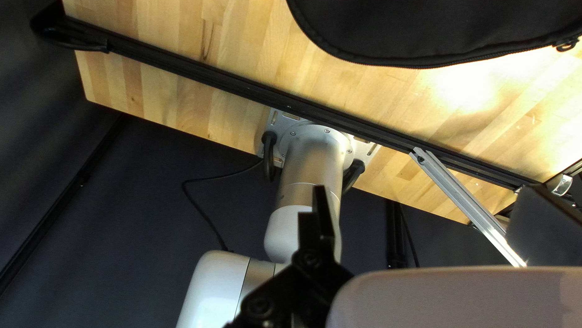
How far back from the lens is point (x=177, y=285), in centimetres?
around 75.4 cm

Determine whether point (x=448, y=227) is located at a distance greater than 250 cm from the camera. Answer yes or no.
no

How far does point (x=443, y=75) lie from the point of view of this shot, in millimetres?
around 434 mm

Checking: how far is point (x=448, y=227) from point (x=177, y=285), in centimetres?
around 79.4 cm

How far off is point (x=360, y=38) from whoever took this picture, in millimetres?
around 293 mm

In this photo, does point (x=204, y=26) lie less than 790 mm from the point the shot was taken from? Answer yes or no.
yes

